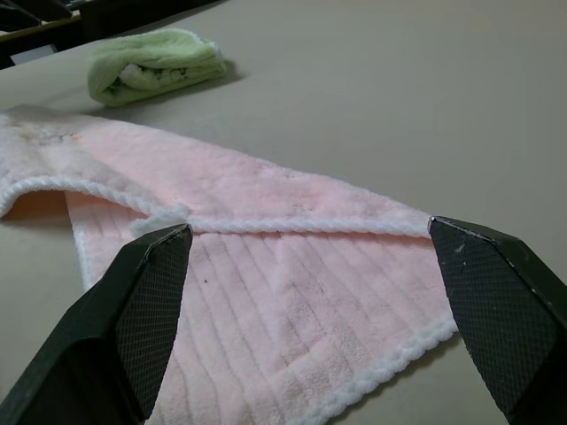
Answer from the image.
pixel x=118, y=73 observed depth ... 417 mm
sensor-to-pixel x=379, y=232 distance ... 215 mm
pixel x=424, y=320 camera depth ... 170 mm
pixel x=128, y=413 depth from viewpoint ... 65 mm
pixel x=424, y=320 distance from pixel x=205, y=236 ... 145 mm
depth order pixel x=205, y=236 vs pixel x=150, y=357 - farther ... pixel x=205, y=236
